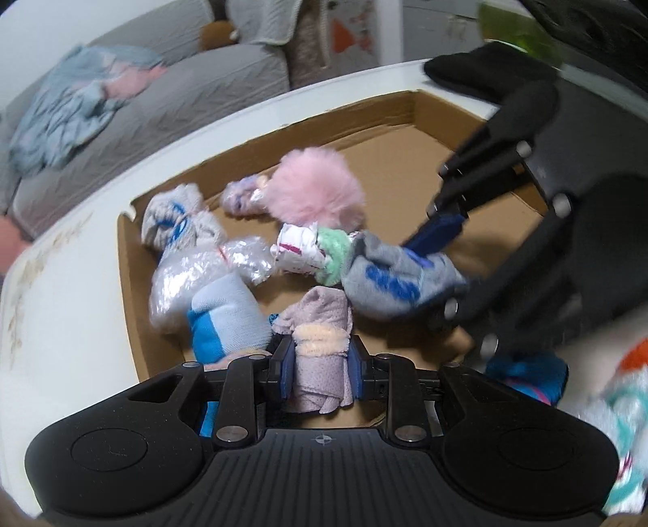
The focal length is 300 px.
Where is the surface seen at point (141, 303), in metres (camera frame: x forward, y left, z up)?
(0.164, 0.112, -0.017)

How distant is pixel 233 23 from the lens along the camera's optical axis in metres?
1.00

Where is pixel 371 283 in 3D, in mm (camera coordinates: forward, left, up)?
(148, -24, -4)

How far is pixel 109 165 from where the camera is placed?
79.5 centimetres

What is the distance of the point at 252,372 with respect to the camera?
97 millimetres

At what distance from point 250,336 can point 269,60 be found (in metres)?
1.14

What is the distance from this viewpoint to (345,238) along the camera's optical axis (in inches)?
7.25

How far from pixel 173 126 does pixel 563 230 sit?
1.11 metres

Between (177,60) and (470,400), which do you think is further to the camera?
(177,60)

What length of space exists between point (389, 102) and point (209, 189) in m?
0.20

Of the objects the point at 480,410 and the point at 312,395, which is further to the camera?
the point at 312,395

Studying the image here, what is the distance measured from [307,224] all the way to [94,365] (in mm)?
205

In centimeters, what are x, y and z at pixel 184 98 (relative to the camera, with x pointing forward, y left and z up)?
(83.5, 47.4, 60.9)

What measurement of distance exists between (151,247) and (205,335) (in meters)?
0.12

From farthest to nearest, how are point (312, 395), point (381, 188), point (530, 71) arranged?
point (530, 71) > point (381, 188) > point (312, 395)

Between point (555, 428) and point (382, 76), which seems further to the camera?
point (382, 76)

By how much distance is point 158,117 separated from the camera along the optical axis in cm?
81.5

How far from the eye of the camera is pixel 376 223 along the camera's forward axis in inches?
9.04

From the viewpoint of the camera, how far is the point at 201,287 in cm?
15.8

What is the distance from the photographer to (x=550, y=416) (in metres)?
0.05

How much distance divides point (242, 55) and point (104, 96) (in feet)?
1.83

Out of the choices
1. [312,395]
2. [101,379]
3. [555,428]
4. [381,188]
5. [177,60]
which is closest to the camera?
[555,428]

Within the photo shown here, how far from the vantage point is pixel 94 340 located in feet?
0.67
